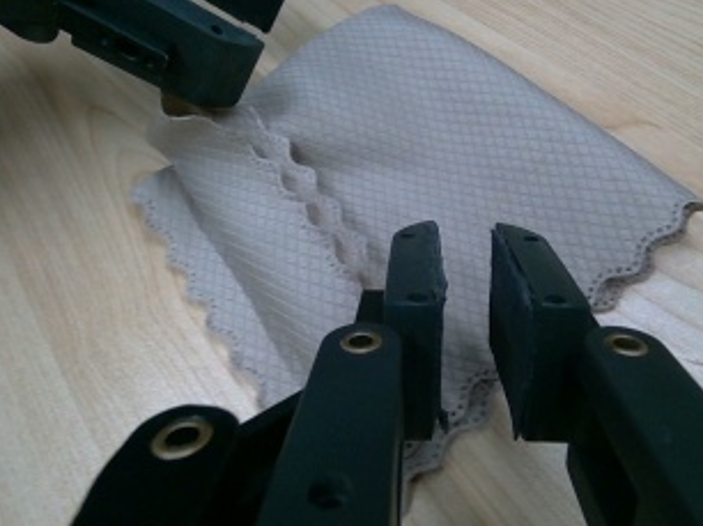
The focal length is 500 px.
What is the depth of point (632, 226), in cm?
12.9
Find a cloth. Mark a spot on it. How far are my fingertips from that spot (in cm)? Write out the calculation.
Where the fingertips would meet: at (463, 279), depth ≈ 11.2 cm
Cloth: at (433, 122), depth ≈ 15.7 cm
Forward = object depth - fingertip depth = 15.7 - 11.2 = 4.5 cm
Right of the fingertips ≈ -0.6 cm
Down from the fingertips ≈ -4.6 cm
Total distance = √(forward² + right² + down²) = √(4.5² + (-0.6)² + (-4.6)²) = 6.5 cm
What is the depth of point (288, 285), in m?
0.112
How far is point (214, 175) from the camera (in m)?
0.142
